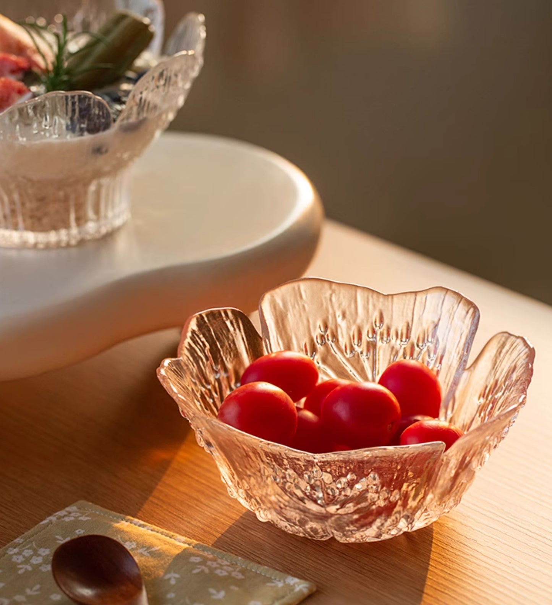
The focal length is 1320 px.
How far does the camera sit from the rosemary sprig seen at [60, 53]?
Approximately 23.7 inches.
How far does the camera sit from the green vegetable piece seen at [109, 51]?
Approximately 24.6 inches.
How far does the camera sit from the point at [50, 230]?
Approximately 24.3 inches.
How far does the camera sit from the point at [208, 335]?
Approximately 21.3 inches.
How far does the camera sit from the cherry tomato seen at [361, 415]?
Approximately 19.2 inches.
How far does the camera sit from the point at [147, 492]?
Approximately 21.1 inches.
